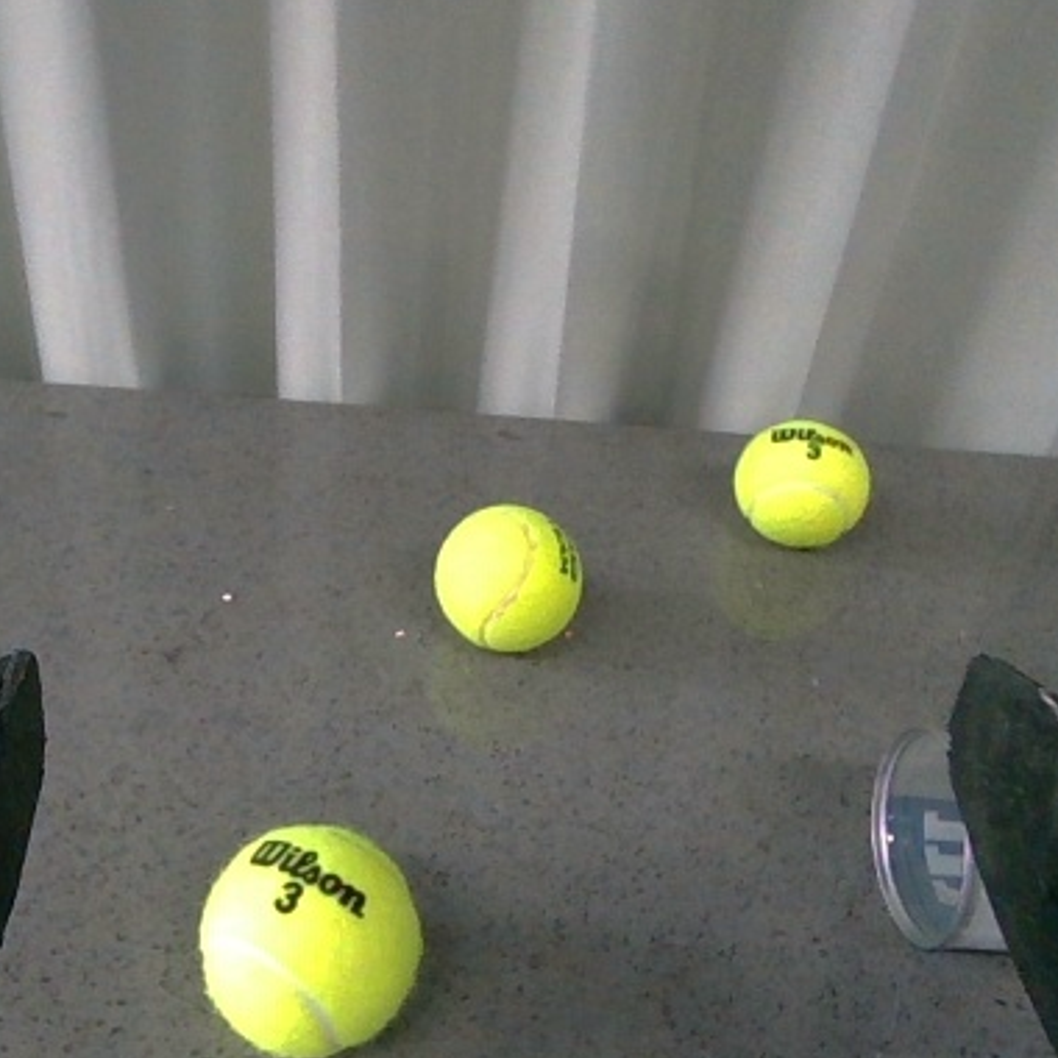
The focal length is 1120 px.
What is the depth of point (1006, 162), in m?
0.624
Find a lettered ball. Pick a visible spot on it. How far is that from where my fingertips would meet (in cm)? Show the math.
Where the fingertips would meet: pixel (483, 701), depth ~ 10.2 cm
Lettered ball: pixel (806, 471), depth ~ 57.0 cm
Forward = object depth - fingertip depth = 57.0 - 10.2 = 46.8 cm
Right of the fingertips ~ 20.7 cm
Down from the fingertips ~ -1.9 cm
Distance = sqrt(forward**2 + right**2 + down**2) = sqrt(46.8**2 + 20.7**2 + (-1.9)**2) = 51.2 cm
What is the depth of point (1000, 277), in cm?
65.9
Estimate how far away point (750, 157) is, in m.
0.629
